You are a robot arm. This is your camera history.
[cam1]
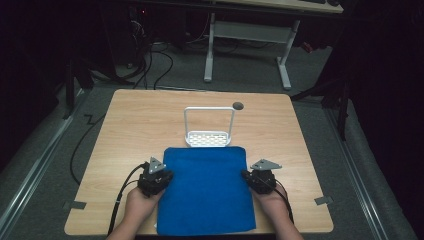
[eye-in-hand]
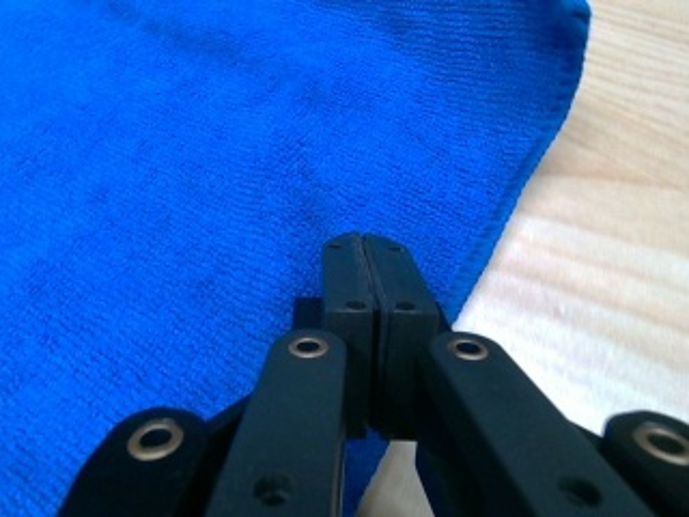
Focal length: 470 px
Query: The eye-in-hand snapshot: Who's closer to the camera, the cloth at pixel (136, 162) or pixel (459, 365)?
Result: pixel (459, 365)
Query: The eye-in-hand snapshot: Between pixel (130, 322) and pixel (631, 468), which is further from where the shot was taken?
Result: pixel (130, 322)
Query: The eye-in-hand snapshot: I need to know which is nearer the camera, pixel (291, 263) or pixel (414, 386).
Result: pixel (414, 386)
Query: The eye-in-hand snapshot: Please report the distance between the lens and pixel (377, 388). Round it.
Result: 8 centimeters
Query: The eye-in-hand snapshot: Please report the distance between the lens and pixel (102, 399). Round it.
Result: 9 centimeters
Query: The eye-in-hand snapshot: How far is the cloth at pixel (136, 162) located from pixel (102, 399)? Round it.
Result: 8 centimeters
